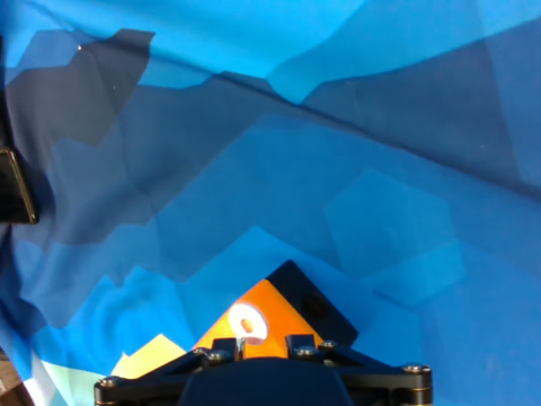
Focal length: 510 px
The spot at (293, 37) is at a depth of 11 inches.
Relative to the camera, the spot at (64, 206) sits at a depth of 19 inches.
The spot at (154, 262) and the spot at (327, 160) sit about 8 inches from each other.
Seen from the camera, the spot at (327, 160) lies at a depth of 12 inches.
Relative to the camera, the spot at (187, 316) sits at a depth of 17 inches.
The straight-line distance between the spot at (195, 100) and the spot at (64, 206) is 8 inches.
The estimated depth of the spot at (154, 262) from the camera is 17 inches.
